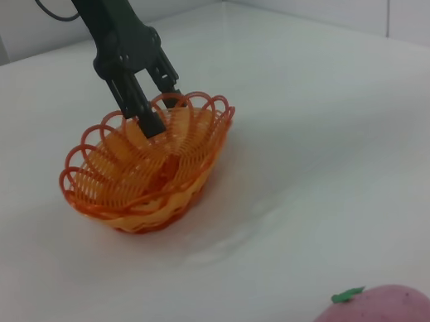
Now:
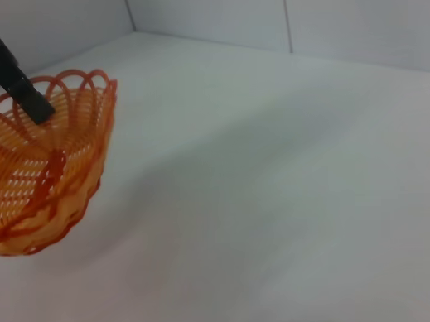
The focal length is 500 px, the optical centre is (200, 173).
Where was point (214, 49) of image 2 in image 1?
[305, 26]
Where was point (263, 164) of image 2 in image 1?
[353, 140]
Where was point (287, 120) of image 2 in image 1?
[380, 101]
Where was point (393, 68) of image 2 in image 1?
out of view
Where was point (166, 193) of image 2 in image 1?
[251, 155]
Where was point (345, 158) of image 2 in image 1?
out of view
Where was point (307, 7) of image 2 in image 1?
out of view
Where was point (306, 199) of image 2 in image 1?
[398, 178]
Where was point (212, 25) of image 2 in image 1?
[307, 1]
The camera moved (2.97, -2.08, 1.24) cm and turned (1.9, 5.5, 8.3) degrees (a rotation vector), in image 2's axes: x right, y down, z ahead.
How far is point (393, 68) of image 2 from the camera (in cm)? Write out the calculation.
Match in image 1: out of view, so can't triangulate
Estimated depth: about 51.7 cm
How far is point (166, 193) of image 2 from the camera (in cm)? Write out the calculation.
Match in image 1: (251, 155)
Lens distortion: small
Without the rotation = (251, 155) rotated by (-1.9, -5.5, -8.3) degrees = (201, 168)
Parallax in x = 201 - 166 = 35 px
Pixels from centre = 201 - 200 = 1 px
Depth = (focal length * move right - pixels from centre * move ahead) / parallax = (500 * 2.97 - 1 * 1.24) / 35 = (1485 - 1.24) / 35 = 1483.76 / 35 = 42.4 cm
